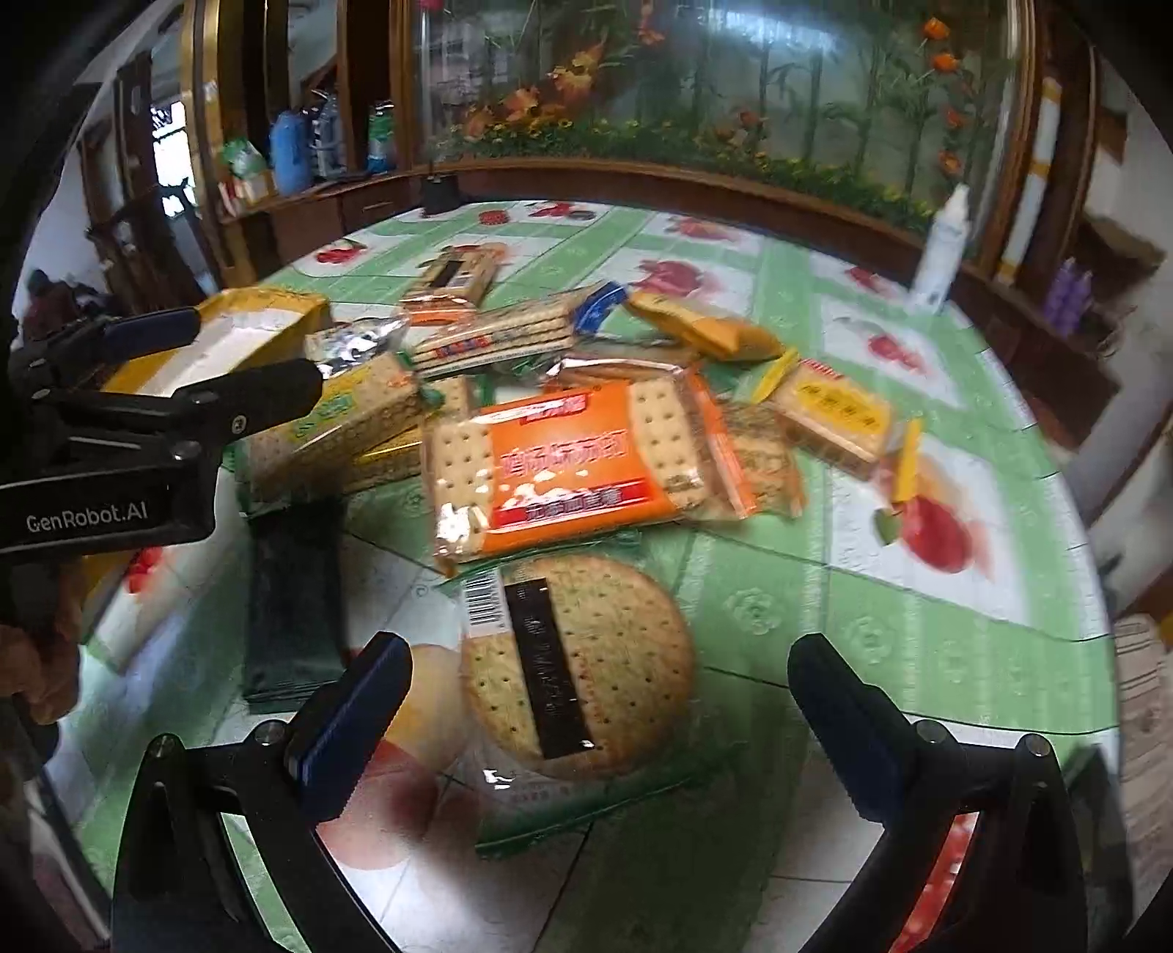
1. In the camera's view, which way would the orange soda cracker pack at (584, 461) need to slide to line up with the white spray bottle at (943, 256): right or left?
Right.
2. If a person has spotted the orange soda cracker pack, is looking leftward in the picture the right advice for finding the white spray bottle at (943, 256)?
No.
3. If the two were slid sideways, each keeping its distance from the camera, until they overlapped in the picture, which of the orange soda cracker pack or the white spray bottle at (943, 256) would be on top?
The orange soda cracker pack.
